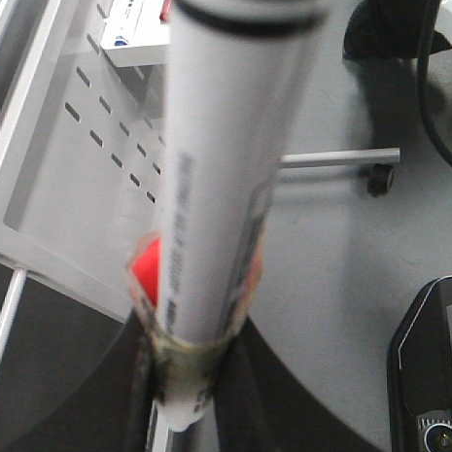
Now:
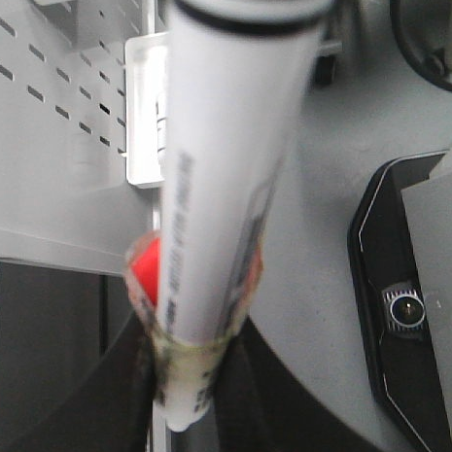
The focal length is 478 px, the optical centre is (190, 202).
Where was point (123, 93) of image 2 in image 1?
hidden
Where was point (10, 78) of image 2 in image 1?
[76, 119]
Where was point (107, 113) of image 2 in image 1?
[158, 172]
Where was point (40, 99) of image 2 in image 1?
[99, 144]
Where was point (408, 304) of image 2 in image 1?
[445, 435]
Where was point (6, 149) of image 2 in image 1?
[58, 177]
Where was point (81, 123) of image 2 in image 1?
[132, 175]
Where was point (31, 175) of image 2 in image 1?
[75, 206]
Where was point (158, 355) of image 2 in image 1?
moved
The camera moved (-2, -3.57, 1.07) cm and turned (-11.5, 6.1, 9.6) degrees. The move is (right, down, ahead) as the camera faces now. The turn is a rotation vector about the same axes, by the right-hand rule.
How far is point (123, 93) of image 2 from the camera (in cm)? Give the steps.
Match in image 1: hidden, so can't triangulate
Estimated depth ≈ 60.0 cm
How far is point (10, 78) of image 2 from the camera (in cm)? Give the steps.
Match in image 1: (76, 119)
Lens distortion: small
With the camera's turn undone = (76, 119) rotated by (11.5, -6.1, -9.6) degrees = (-9, 38)
Disparity in y = 38 - 78 = -40 px
Pixels from centre = 38 - 202 = -164 px
Depth = (focal length · move down - pixels from centre · move ahead) / disparity = (478 · (-3.57) - (-164) · 1.07) / (-40) = (-1706.46 - (-175.48)) / (-40) = -1530.98 / (-40) = 38.3 cm
